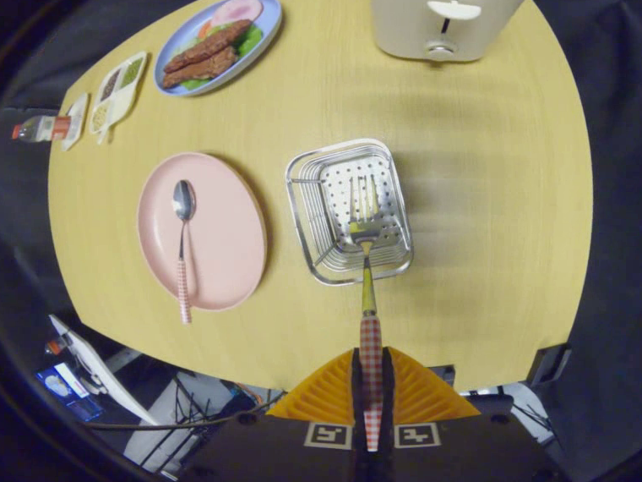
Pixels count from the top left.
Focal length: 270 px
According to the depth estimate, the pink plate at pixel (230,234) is 30.1 cm from the camera.
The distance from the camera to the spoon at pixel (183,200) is 29.6 cm.
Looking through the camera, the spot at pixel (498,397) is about 51.5 cm away.
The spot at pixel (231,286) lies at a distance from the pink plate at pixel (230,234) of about 7.0 cm.
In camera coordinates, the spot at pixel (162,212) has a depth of 31.4 cm.
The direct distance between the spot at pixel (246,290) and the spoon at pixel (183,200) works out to 14.2 cm.
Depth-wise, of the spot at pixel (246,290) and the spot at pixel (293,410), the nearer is the spot at pixel (293,410).
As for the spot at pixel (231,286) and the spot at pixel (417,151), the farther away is the spot at pixel (231,286).
